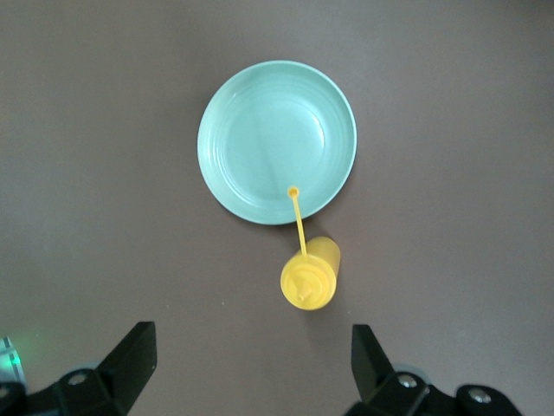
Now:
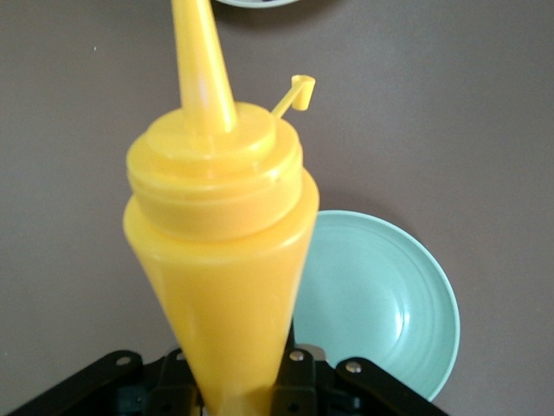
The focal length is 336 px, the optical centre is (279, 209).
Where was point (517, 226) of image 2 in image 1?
[392, 64]
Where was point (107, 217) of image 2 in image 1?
[120, 106]
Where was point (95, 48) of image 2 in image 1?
out of view
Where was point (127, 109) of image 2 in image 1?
[134, 31]
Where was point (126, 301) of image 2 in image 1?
[134, 165]
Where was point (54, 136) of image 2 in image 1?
[85, 57]
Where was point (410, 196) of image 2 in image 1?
[321, 55]
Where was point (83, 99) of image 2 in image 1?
[104, 29]
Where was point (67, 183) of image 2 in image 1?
[93, 87]
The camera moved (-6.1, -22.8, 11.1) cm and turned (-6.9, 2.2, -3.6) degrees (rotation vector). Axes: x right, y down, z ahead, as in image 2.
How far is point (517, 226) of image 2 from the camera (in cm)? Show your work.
Match in image 1: (392, 64)
Lens distortion: small
Corrected for the turn = (392, 64) rotated by (6.9, -2.2, 3.6) degrees = (395, 23)
Shift in y = 23 - 226 = -203 px
Pixels from centre = 23 - 209 = -186 px
Depth = (focal length * move down - pixels from centre * move ahead) / shift = (336 * (-22.8) - (-186) * 11.1) / (-203) = (-7660.8 - (-2064.6)) / (-203) = -5596.2 / (-203) = 27.6 cm
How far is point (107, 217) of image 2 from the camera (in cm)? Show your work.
Match in image 1: (120, 106)
Lens distortion: small
Corrected for the turn = (120, 106) rotated by (6.9, -2.2, 3.6) degrees = (104, 46)
Shift in y = 46 - 217 = -171 px
Pixels from centre = 46 - 209 = -163 px
Depth = (focal length * move down - pixels from centre * move ahead) / shift = (336 * (-22.8) - (-163) * 11.1) / (-171) = (-7660.8 - (-1809.3)) / (-171) = -5851.5 / (-171) = 34.2 cm
